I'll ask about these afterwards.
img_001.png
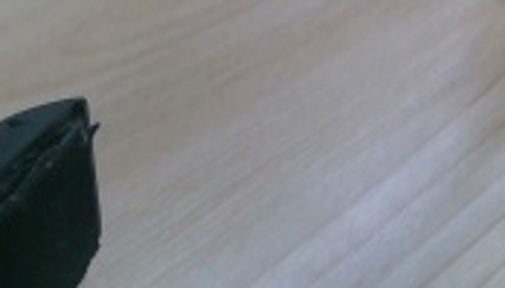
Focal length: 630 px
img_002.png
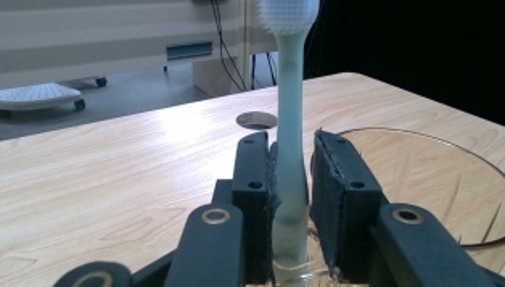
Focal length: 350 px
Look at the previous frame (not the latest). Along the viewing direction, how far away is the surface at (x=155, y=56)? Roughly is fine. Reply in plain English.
211 millimetres from the camera.
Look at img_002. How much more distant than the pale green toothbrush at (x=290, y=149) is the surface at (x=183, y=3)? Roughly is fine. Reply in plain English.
by 1324 millimetres
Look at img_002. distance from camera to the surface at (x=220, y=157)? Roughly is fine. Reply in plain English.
Maybe 334 millimetres.
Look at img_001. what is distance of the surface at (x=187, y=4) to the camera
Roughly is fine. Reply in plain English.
It's roughly 220 millimetres from the lens.
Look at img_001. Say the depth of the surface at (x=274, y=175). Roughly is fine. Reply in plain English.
188 millimetres, roughly.
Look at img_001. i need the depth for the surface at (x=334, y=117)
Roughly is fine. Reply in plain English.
Approximately 194 millimetres.
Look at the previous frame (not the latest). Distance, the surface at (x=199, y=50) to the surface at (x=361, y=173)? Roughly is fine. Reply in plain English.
Close to 68 millimetres.
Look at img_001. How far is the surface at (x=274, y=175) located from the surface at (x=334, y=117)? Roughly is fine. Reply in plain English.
Approximately 26 millimetres.
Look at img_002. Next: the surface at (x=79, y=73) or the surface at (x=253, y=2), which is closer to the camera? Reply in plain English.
Should be the surface at (x=79, y=73).
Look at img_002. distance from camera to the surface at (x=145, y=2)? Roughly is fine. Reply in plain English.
The camera is 1343 millimetres from the surface at (x=145, y=2).
